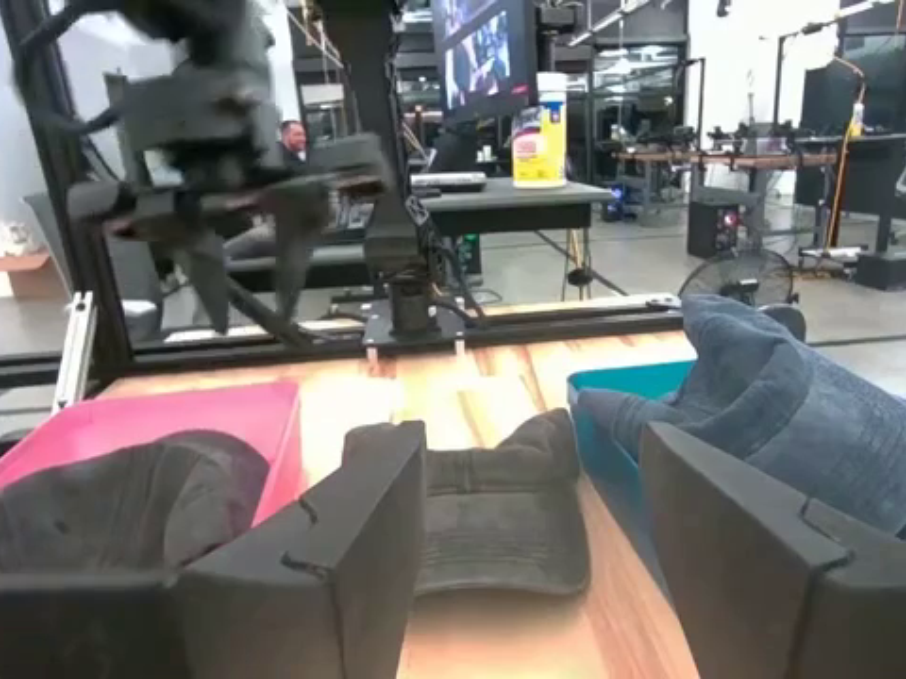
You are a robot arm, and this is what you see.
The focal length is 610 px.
Prompt: right or left: which way should the blue bin seen at column 648, row 380 be moved, in this photo, to come into line with the gripper?
Response: left

Prompt: Seen from the camera, does the blue bin seen at column 648, row 380 have to move closer or farther to get over to the brim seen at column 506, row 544?
Response: closer

Prompt: In the picture, would the brim be moved right or left to get to the blue bin seen at column 648, row 380?
Response: right

Prompt: To be placed on the brim, does the blue bin seen at column 648, row 380 have to go down or up in the frame?
Response: down

